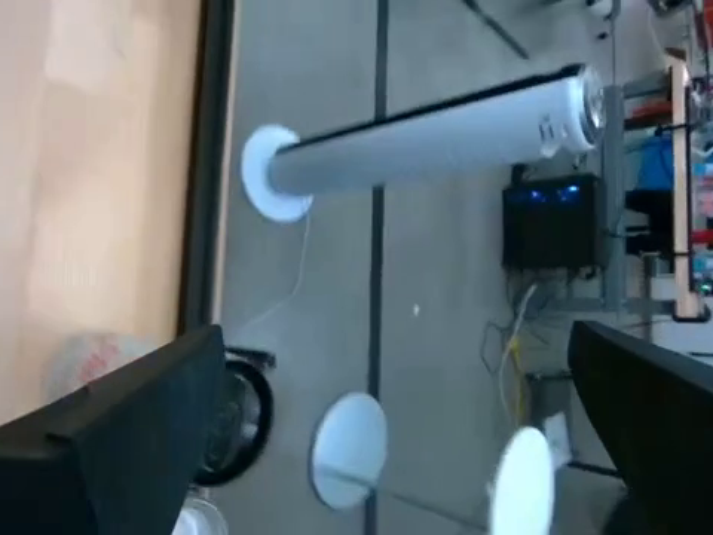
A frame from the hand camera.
Say the depth of pixel <262, 137>. 1.48m
delta depth pixel <330, 471> vs pixel <17, 43>? 1.41m
Depth check: which is nearer the camera, pixel <262, 511> or pixel <370, 92>? pixel <262, 511>
How far is pixel <667, 244> from where the picture was taken? 2.58m
If you stretched a string from pixel <262, 511> straight to pixel <262, 216>, how long would it be? 0.92m
What distance is pixel <262, 216> from the camera at? 1.51m
Checking: how far is pixel <667, 244> from pixel <330, 471>? 2.11m
